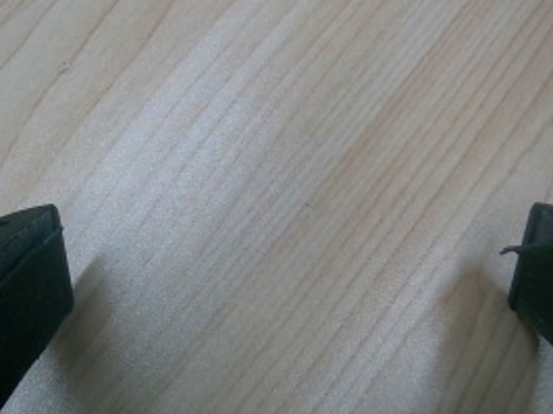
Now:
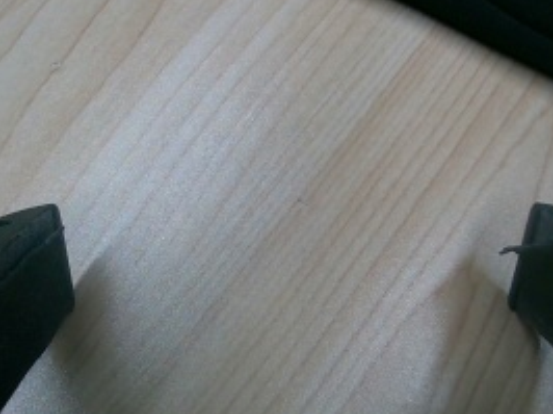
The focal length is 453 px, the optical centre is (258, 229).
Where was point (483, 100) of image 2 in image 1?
[493, 106]
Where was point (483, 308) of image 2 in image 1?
[492, 316]
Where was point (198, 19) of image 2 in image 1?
[207, 21]
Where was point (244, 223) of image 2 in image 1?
[252, 227]
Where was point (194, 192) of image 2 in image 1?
[202, 195]
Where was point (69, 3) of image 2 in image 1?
[78, 3]
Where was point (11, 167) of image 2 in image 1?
[18, 168]
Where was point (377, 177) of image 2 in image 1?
[386, 183]
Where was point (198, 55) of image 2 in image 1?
[207, 57]
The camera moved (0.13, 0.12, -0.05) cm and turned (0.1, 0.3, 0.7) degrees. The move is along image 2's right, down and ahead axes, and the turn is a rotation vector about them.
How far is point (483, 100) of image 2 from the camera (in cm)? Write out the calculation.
Match in image 1: (493, 106)
Lens distortion: small
With the camera's turn undone = (493, 106) rotated by (-0.1, -0.3, -0.7) degrees = (488, 104)
Shift in x = 488 - 483 = 5 px, too small to triangulate
Depth by eye ≈ 11.6 cm
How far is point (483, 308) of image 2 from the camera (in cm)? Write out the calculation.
Match in image 1: (492, 316)
Lens distortion: small
With the camera's turn undone = (492, 316) rotated by (-0.1, -0.3, -0.7) degrees = (490, 314)
Shift in x = 490 - 483 = 7 px, too small to triangulate
Depth by eye ≈ 9.6 cm
